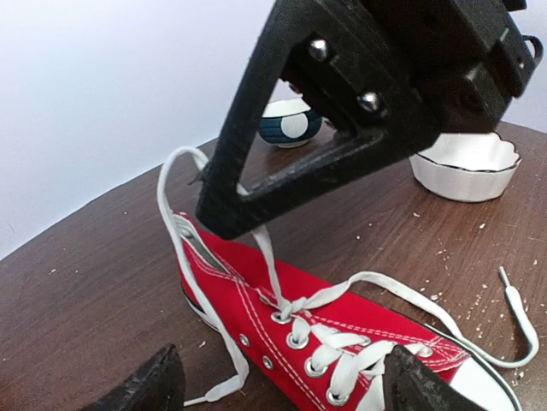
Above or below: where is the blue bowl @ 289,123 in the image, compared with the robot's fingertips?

The blue bowl @ 289,123 appears above the robot's fingertips in the image.

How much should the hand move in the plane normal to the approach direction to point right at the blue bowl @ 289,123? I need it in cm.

Go 0.8 centimeters to the right and 4.0 centimeters up.

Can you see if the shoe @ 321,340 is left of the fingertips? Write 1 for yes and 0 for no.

0

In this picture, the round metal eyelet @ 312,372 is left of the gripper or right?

Right.

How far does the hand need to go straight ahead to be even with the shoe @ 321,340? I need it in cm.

Close to 2.5 centimeters.

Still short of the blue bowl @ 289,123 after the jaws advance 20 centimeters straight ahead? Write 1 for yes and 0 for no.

1

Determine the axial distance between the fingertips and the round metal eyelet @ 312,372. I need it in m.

0.009 meters.

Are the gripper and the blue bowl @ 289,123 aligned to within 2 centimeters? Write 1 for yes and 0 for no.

0

